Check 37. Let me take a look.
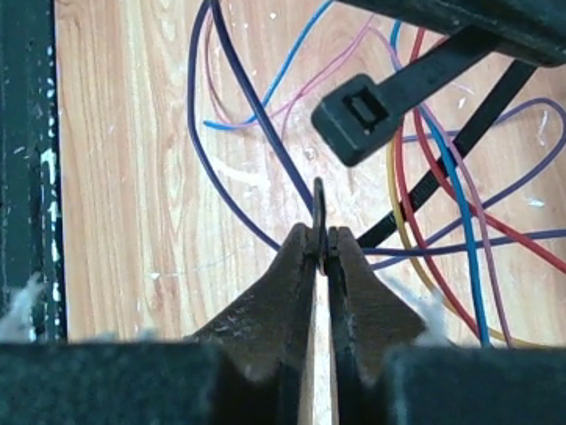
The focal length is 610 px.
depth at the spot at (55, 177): 33.4 cm
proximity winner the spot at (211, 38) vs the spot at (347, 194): The spot at (347, 194)
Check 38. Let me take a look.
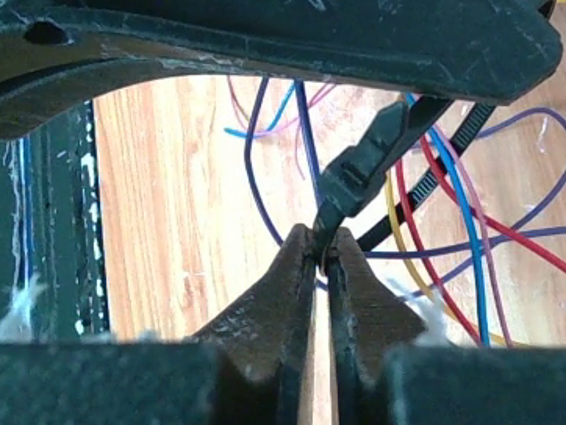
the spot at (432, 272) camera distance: 22.5 cm
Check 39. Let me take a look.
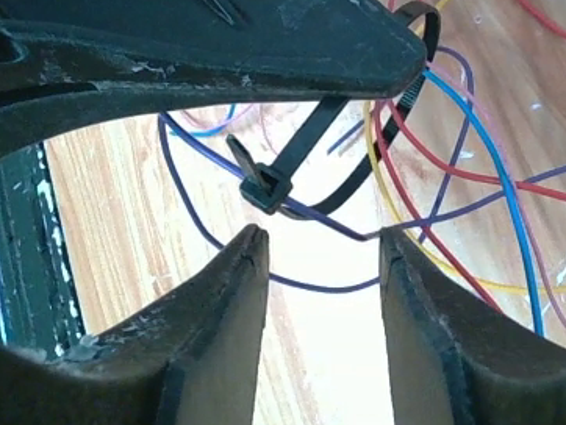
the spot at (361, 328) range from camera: 24.3 cm
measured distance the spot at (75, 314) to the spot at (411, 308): 28.7 cm
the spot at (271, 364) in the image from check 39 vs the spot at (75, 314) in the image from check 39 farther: The spot at (75, 314) in the image from check 39
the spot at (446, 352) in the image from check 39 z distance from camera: 7.7 cm
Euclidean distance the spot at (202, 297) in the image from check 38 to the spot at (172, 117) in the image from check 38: 9.4 cm
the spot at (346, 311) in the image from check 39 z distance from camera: 24.7 cm
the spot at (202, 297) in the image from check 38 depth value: 29.6 cm
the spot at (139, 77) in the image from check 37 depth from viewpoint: 30.9 cm
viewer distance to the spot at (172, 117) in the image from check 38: 31.8 cm
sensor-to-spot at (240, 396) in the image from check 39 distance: 10.9 cm
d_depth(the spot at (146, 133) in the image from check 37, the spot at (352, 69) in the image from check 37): 5.5 cm
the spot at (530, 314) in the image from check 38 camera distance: 20.5 cm
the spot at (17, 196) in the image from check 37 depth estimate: 34.8 cm
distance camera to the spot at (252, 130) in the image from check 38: 28.4 cm
